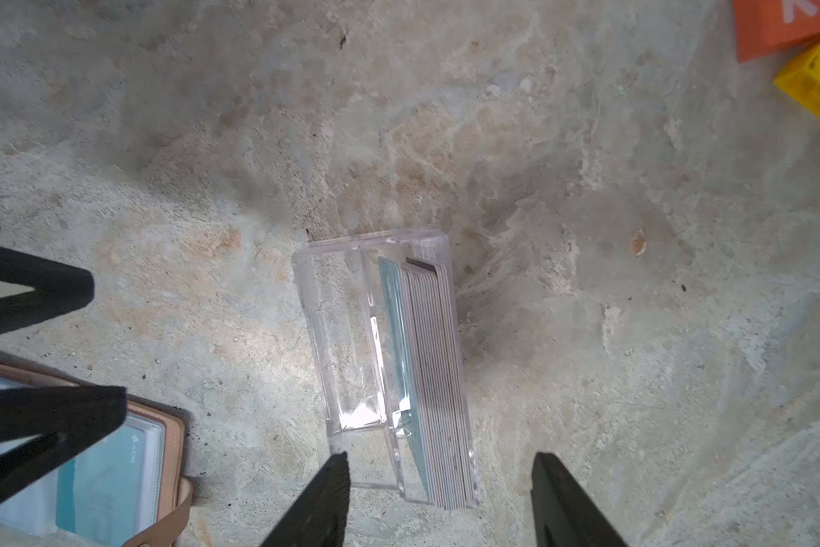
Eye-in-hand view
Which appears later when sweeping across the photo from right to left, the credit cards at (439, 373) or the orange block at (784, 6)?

the credit cards

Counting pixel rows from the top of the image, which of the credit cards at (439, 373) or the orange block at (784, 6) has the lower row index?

the orange block

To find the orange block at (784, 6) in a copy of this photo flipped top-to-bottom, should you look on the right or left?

right

